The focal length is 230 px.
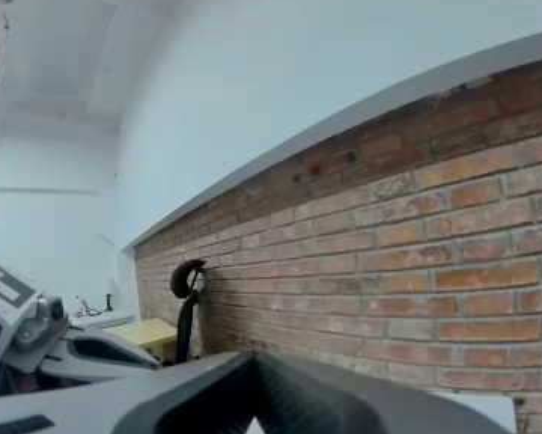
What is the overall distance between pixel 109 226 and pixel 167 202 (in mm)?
1662

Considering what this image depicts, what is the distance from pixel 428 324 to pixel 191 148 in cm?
107.1

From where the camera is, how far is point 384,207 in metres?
0.538

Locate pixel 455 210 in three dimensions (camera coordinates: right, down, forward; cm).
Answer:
(40.4, -2.4, 42.2)

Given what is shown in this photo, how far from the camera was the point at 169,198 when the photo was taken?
114.8 centimetres

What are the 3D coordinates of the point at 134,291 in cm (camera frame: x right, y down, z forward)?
(-147.3, 77.4, 214.9)

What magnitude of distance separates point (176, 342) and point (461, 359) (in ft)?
2.947

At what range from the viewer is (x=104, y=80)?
1.971 m

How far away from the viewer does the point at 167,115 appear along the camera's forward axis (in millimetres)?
1266

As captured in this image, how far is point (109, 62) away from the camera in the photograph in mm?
1794

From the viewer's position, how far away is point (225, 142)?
2.636 feet

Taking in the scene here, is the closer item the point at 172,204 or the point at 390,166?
the point at 390,166

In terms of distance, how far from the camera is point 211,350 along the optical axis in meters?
1.042

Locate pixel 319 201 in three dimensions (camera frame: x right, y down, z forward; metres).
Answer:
(0.146, -0.048, 0.674)

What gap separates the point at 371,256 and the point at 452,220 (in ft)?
0.698

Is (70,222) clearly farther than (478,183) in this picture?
Yes

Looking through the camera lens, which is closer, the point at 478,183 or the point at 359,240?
the point at 478,183

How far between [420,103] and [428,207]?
262 mm

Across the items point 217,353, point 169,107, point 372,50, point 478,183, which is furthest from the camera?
point 169,107

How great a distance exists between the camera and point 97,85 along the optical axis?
78.16 inches

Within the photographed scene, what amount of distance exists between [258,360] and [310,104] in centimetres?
58.5

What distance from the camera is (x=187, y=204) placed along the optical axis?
1.034 metres

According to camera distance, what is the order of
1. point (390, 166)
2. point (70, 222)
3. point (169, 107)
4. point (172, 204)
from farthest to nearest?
point (70, 222)
point (169, 107)
point (172, 204)
point (390, 166)
